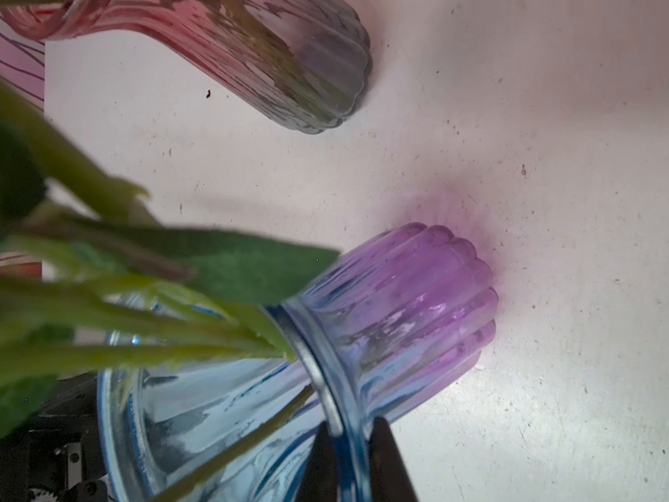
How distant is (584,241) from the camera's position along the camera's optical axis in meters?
0.239

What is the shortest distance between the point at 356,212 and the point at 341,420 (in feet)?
0.809

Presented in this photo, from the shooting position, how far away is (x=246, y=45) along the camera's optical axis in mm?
209

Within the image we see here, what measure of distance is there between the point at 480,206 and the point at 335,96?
13.3cm

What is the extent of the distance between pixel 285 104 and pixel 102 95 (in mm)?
375

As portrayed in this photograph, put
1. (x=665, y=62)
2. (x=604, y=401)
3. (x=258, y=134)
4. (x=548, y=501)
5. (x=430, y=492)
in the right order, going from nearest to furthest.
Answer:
(x=665, y=62) → (x=604, y=401) → (x=548, y=501) → (x=430, y=492) → (x=258, y=134)

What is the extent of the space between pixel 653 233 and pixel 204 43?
281 millimetres

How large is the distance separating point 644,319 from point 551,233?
0.070m

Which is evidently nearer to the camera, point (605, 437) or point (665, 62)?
point (665, 62)

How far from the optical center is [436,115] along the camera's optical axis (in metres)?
0.281

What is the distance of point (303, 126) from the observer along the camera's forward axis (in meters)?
0.301

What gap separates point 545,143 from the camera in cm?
24.5

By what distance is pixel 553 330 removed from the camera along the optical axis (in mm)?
254

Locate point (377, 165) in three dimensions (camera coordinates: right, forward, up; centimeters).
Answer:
(3.6, 30.9, 6.7)

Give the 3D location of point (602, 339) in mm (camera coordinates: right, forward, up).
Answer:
(173, 240, -53)

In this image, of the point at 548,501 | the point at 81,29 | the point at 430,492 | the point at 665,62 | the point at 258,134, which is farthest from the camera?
the point at 258,134

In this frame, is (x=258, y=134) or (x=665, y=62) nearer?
(x=665, y=62)

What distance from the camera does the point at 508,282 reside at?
26.5cm

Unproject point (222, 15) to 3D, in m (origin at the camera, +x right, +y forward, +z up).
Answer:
(-0.059, 0.193, 0.116)

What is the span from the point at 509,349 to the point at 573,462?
3.03 inches

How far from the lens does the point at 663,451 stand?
9.04 inches

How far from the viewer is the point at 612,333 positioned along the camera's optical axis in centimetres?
23.7

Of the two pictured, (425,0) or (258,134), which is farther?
(258,134)
